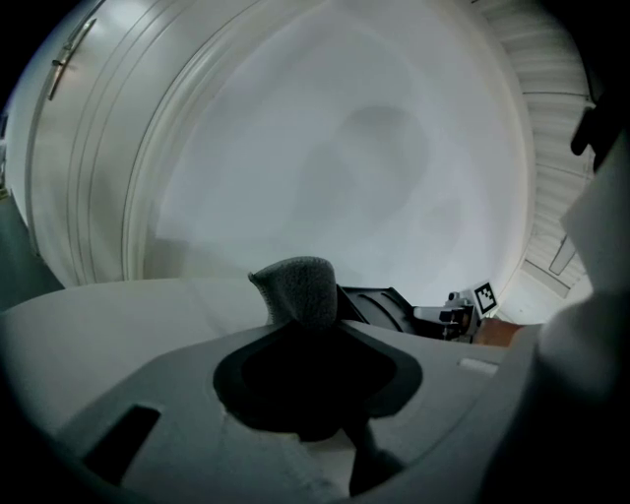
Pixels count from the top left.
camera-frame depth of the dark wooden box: dark wooden box not visible
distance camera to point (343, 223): 295 mm
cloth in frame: Y
